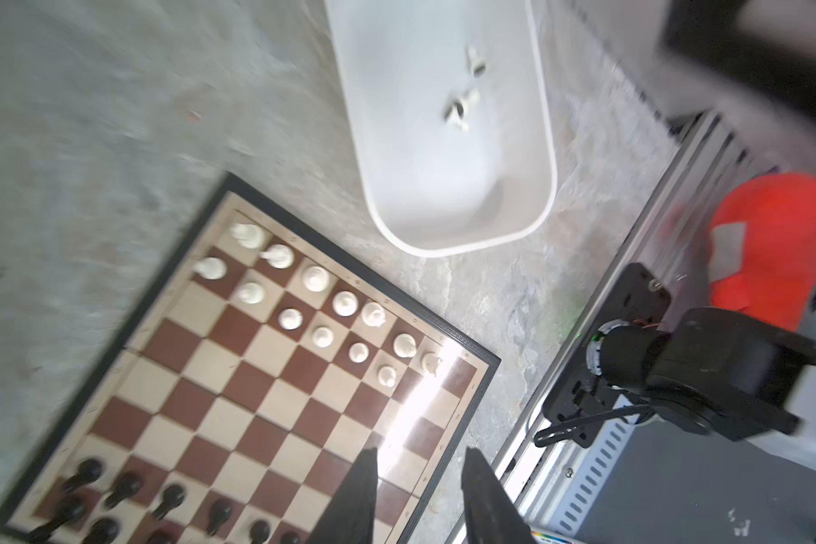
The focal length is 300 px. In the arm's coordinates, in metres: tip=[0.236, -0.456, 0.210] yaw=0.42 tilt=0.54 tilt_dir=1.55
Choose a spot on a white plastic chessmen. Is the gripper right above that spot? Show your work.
White plastic chessmen: pixel (403, 344)
Spot straight below the gripper: (366, 355)
Error right in the image ~ 0.033 m
Error up in the image ~ 0.007 m
Image right, in the arm's axes = (cos(yaw), sin(yaw)) = (cos(0.42), sin(0.42)) = (0.913, 0.408)
Image up, in the arm's axes = (-sin(yaw), cos(yaw)) = (-0.408, 0.913)
Move = error right * image right + error up * image up = 0.033 * (0.913, 0.408) + 0.007 * (-0.408, 0.913) = (0.027, 0.020) m
Target = tip + move = (0.236, -0.456) + (0.027, 0.020) = (0.263, -0.436) m
Length of the move = sqrt(0.027**2 + 0.020**2) = 0.034 m
Lined up (within 0.02 m)? 0.034 >= 0.02, so no
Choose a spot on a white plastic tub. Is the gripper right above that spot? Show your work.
White plastic tub: pixel (457, 189)
Spot straight below the gripper: (366, 355)
Error right in the image ~ 0.091 m
Error up in the image ~ 0.148 m
Image right, in the arm's axes = (cos(yaw), sin(yaw)) = (cos(0.42), sin(0.42)) = (0.913, 0.408)
Image up, in the arm's axes = (-sin(yaw), cos(yaw)) = (-0.408, 0.913)
Move = error right * image right + error up * image up = 0.091 * (0.913, 0.408) + 0.148 * (-0.408, 0.913) = (0.023, 0.172) m
Target = tip + move = (0.236, -0.456) + (0.023, 0.172) = (0.259, -0.284) m
Length of the move = sqrt(0.023**2 + 0.172**2) = 0.174 m
Lined up (within 0.02 m)? 0.174 >= 0.02, so no
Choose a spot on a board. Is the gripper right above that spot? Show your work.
Board: pixel (213, 405)
Spot straight below the gripper: (366, 355)
Error right in the image ~ -0.121 m
Error up in the image ~ -0.033 m
Image right, in the arm's axes = (cos(yaw), sin(yaw)) = (cos(0.42), sin(0.42)) = (0.913, 0.408)
Image up, in the arm's axes = (-sin(yaw), cos(yaw)) = (-0.408, 0.913)
Move = error right * image right + error up * image up = -0.121 * (0.913, 0.408) + (-0.033) * (-0.408, 0.913) = (-0.097, -0.079) m
Target = tip + move = (0.236, -0.456) + (-0.097, -0.079) = (0.139, -0.535) m
Length of the move = sqrt((-0.097)**2 + (-0.079)**2) = 0.125 m
Lined up (within 0.02 m)? 0.125 >= 0.02, so no
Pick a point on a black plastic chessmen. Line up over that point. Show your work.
Black plastic chessmen: pixel (89, 471)
Spot straight below the gripper: (366, 355)
Error right in the image ~ -0.202 m
Error up in the image ~ -0.071 m
Image right, in the arm's axes = (cos(yaw), sin(yaw)) = (cos(0.42), sin(0.42)) = (0.913, 0.408)
Image up, in the arm's axes = (-sin(yaw), cos(yaw)) = (-0.408, 0.913)
Move = error right * image right + error up * image up = -0.202 * (0.913, 0.408) + (-0.071) * (-0.408, 0.913) = (-0.155, -0.147) m
Target = tip + move = (0.236, -0.456) + (-0.155, -0.147) = (0.081, -0.603) m
Length of the move = sqrt((-0.155)**2 + (-0.147)**2) = 0.214 m
Lined up to begin with (within 0.02 m)? 0.214 >= 0.02, so no
